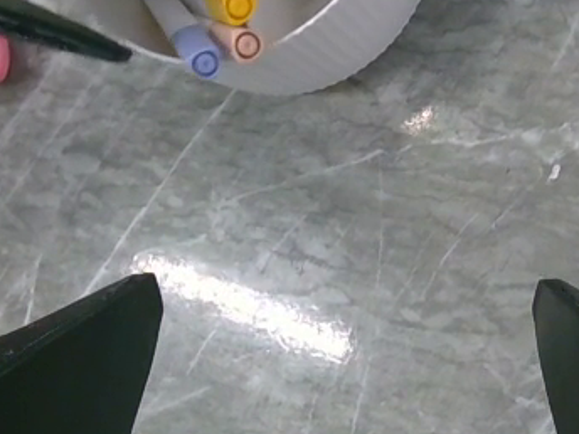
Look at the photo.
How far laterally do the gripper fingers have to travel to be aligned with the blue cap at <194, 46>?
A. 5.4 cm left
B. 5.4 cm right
A
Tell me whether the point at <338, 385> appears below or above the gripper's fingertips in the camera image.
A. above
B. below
B
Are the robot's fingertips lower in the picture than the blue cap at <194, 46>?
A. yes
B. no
A
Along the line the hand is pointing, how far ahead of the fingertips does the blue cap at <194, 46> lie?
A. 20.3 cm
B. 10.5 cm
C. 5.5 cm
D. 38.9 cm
B
